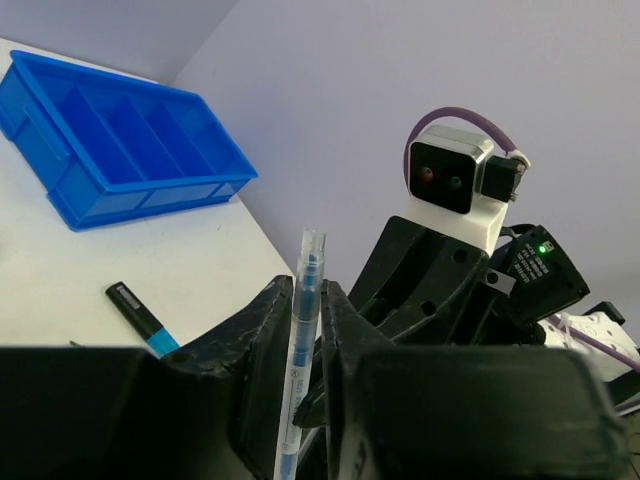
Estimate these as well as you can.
### Is the camera more than 38 cm away from the point at column 403, row 53? Write 1 for yes and 0 for no.
1

### I want to know how far the blue-capped marker at column 140, row 315 is from the camera. In cm, please. Number only.
44.0

### What's the camera's distance to the point at column 175, row 326 (cm)? Number only.
48.6

### If you measured from the camera, would the point at column 410, row 228 or the point at column 133, row 340 be closer?
point at column 410, row 228

### Say how far the blue-capped marker at column 140, row 315 is from the point at column 133, row 340. In cm, please. Number only.
2.8

### What's farther from the viewpoint: the point at column 363, row 27 or the point at column 434, row 251?
point at column 363, row 27

### the depth at the point at column 342, row 261 (cm)? Number only.
80.3

